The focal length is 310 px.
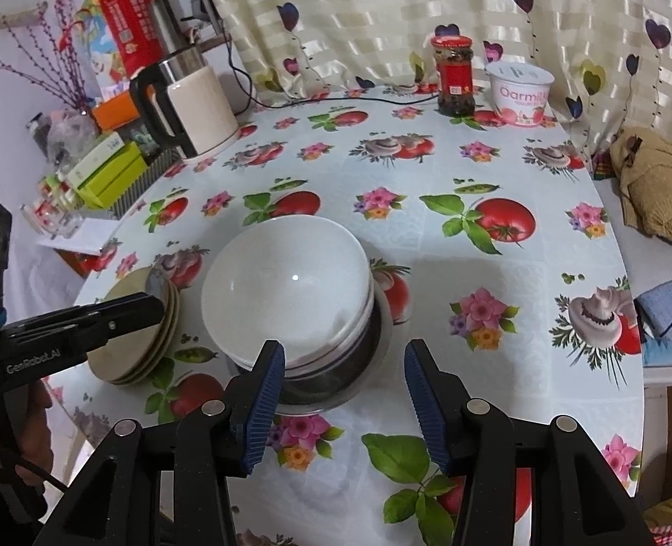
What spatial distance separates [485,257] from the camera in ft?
0.859

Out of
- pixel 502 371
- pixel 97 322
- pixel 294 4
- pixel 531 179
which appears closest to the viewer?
pixel 97 322

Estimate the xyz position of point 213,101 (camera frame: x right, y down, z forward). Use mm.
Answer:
(-242, -333, 503)

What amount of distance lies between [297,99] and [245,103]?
139 millimetres

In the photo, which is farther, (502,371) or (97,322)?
(502,371)

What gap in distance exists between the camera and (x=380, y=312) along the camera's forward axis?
0.213 meters

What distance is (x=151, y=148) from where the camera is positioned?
59.6cm

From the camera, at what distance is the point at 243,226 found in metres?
0.380

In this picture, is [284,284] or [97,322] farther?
[284,284]

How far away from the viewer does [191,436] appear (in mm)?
62

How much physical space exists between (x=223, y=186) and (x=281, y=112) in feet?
0.921

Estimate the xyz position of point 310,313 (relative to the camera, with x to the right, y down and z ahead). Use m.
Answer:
(-0.016, 0.025, 0.188)

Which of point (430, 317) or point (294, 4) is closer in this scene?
point (430, 317)

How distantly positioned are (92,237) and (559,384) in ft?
2.683

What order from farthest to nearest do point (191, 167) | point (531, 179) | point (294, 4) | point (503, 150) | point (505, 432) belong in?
point (191, 167) → point (294, 4) → point (503, 150) → point (531, 179) → point (505, 432)

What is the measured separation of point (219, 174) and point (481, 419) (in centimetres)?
53.5

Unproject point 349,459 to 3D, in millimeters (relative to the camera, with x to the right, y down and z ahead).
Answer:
(9, 132, 189)

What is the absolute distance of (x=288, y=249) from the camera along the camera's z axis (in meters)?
0.217

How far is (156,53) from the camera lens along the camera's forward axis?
539 millimetres

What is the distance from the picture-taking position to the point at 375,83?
56.1 cm

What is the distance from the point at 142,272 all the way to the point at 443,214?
1.176 feet

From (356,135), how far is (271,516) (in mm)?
494

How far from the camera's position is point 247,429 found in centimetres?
6.9
